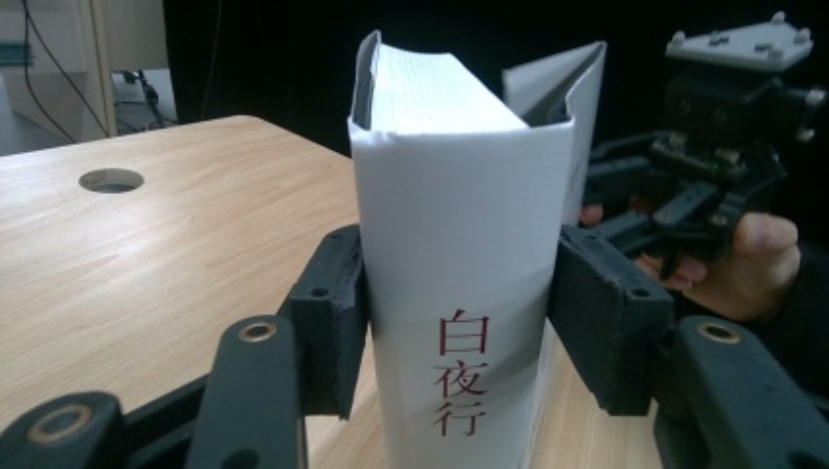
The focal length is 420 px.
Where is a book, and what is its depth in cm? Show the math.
Location: (460, 294)
Opposite edges: (362, 248), (553, 260)
Size in the image = √((553 − 362)² + (260 − 248)²) = 191 px
Actual size ≈ 3.8 cm
Depth = focal length × actual size ÷ size in the image = 420 × 3.8 ÷ 191 = 8.4 cm
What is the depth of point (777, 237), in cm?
21.0
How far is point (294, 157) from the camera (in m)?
0.532
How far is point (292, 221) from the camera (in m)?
0.407
